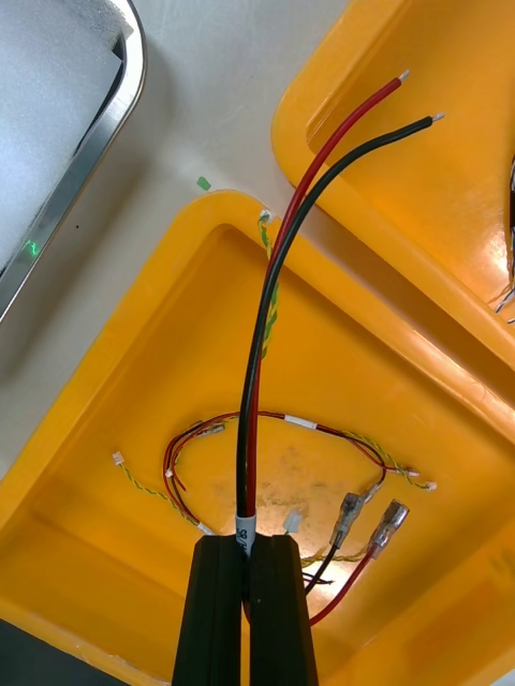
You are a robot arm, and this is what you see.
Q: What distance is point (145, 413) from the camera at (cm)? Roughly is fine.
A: 29 centimetres.
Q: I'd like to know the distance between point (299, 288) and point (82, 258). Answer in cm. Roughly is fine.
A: 14 centimetres.
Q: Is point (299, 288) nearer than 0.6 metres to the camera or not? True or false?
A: True.
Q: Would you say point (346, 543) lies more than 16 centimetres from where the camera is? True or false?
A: True.
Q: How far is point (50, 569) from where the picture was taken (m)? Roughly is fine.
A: 0.30 metres.
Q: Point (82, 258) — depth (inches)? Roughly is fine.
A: 10 inches.
